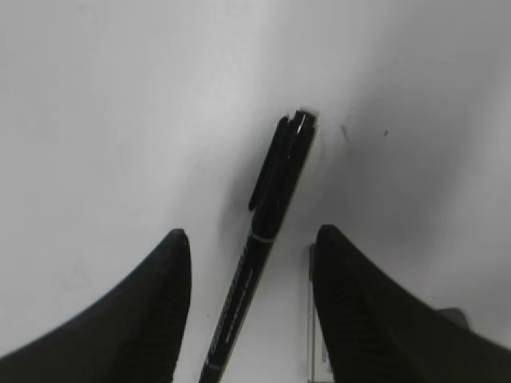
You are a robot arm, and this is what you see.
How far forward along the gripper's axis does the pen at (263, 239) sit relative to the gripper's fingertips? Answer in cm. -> 1.6 cm.
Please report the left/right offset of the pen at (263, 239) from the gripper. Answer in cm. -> Right 0.4 cm.
